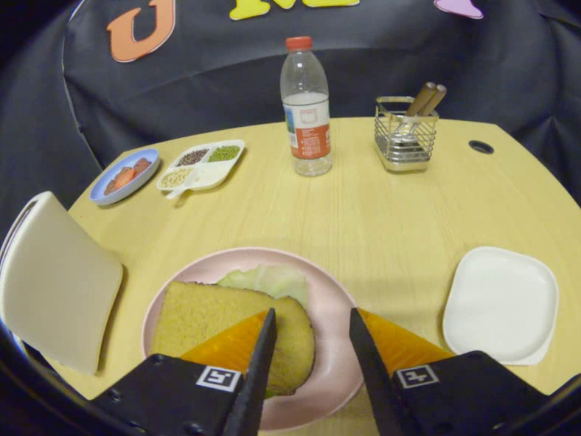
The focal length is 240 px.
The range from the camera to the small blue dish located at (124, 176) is 43.9 centimeters.
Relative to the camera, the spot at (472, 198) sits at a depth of 26.9 centimeters.
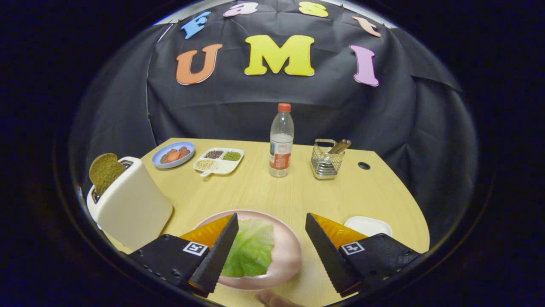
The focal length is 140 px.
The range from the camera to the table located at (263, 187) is 36.6 centimeters.
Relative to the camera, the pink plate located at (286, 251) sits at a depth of 18.5 centimeters.
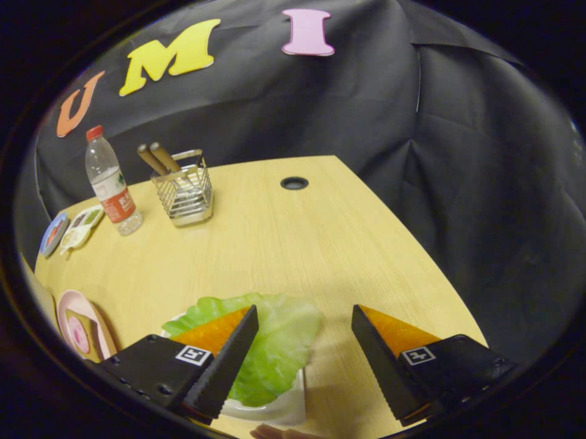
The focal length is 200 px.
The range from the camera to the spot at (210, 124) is 51.1 centimeters.
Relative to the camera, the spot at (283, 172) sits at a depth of 45.3 centimeters.
